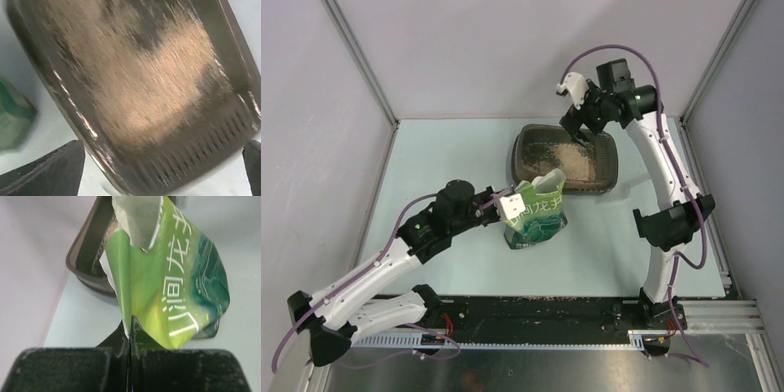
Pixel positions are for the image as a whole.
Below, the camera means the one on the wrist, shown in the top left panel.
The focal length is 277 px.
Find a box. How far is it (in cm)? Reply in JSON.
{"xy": [199, 159], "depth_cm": 38.5}
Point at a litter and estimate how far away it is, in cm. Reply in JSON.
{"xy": [141, 82], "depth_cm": 41.8}
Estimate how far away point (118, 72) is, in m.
0.41
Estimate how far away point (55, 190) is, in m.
0.11
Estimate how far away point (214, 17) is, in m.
0.39
